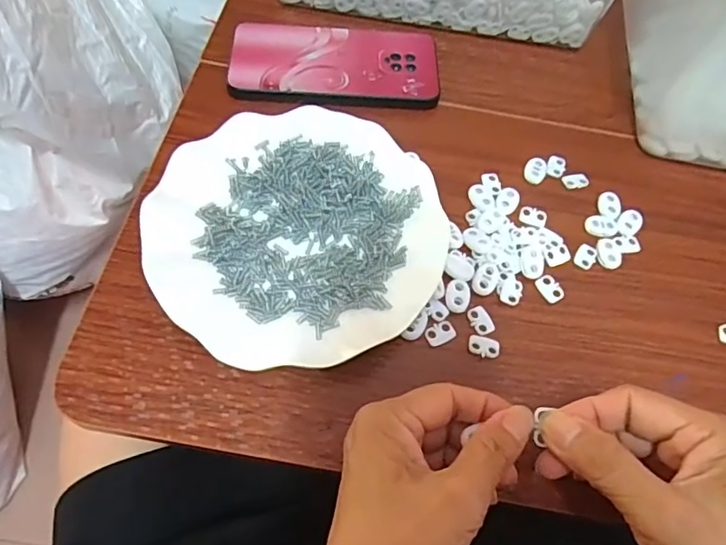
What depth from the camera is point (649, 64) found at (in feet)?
1.46

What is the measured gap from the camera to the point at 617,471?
0.739 feet

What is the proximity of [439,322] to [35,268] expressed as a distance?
610 mm

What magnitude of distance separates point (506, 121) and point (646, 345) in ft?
0.65

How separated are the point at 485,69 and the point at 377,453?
1.152ft

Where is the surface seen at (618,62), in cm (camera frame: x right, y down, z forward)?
(22.2, -18.2, 46.3)

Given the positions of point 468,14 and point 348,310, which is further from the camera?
point 468,14

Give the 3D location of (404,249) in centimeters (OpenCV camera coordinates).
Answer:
(2.7, -1.5, 34.3)

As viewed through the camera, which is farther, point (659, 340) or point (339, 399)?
point (659, 340)

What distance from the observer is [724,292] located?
14.38 inches

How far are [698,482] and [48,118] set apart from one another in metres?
0.65

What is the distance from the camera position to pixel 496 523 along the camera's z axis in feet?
1.27

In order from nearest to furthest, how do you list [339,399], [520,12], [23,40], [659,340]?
[339,399] < [659,340] < [520,12] < [23,40]

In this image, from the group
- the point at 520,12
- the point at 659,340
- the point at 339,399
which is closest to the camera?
the point at 339,399

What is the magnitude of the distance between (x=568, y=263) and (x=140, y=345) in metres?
0.28

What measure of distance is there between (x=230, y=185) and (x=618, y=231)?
271 mm

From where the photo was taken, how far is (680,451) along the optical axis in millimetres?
236

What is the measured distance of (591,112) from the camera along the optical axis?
434mm

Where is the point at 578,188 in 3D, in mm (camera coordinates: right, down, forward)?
(160, -62, 395)

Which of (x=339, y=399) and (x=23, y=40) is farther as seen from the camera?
(x=23, y=40)

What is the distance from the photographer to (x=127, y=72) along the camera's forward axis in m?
0.64

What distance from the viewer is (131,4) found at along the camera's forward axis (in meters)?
0.66

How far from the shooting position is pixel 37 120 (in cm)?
56.5
